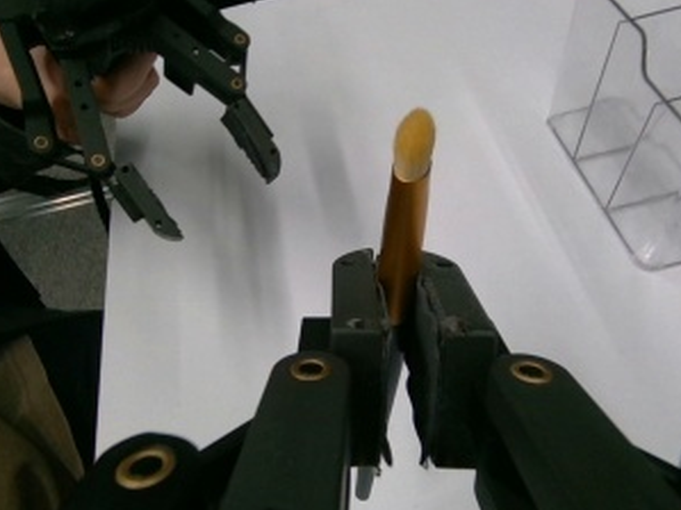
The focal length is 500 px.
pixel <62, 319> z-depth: 44.1 centimeters
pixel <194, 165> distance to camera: 36.2 centimeters
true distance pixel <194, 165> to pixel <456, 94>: 19.8 centimeters
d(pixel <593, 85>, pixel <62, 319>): 44.9 centimeters
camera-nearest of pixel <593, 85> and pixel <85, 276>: Pixel <593, 85>
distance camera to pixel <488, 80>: 36.1 centimeters
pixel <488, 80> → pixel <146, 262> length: 27.3 centimeters
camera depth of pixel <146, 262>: 32.3 centimeters
